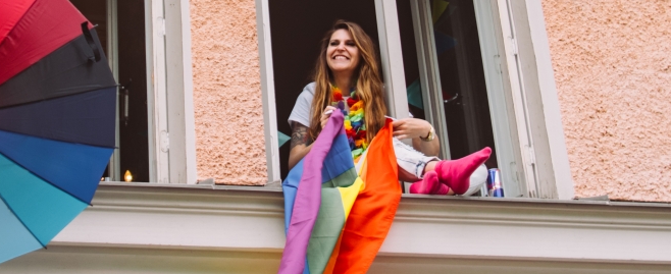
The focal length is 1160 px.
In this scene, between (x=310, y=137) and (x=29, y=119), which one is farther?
(x=310, y=137)

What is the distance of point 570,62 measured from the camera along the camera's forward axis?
195 inches

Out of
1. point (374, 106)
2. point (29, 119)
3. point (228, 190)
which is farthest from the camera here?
point (374, 106)

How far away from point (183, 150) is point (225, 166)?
178 mm

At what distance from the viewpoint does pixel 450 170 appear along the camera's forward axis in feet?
14.4

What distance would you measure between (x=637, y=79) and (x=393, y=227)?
1440mm

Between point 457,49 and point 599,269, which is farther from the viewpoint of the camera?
point 457,49

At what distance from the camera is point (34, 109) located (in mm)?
3451

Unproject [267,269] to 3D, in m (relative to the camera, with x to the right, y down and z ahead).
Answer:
(-0.24, 0.47, 4.10)

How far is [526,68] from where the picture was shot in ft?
16.4

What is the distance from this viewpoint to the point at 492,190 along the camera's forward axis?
4.80m

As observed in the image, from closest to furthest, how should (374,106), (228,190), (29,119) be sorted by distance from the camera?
(29,119), (228,190), (374,106)

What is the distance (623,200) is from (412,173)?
868 mm

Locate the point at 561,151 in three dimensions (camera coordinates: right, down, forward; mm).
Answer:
(906, 59, 4770)

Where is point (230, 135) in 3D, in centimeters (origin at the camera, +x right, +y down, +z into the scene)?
(-40, 0, 444)

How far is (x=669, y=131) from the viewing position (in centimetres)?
493

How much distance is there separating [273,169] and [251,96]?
0.30m

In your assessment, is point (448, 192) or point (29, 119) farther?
point (448, 192)

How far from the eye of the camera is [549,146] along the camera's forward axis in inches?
190

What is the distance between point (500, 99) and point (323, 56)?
2.58ft

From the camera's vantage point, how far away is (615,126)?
4873 millimetres

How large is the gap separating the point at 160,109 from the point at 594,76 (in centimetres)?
181

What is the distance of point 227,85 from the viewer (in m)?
4.52
